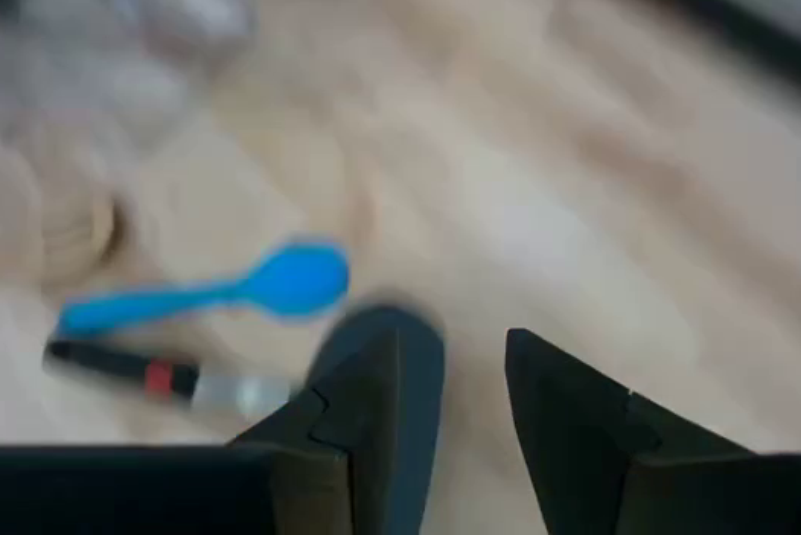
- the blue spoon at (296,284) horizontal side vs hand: left
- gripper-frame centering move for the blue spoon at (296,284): left: 78 mm; down: 61 mm
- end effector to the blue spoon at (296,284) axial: 179 mm
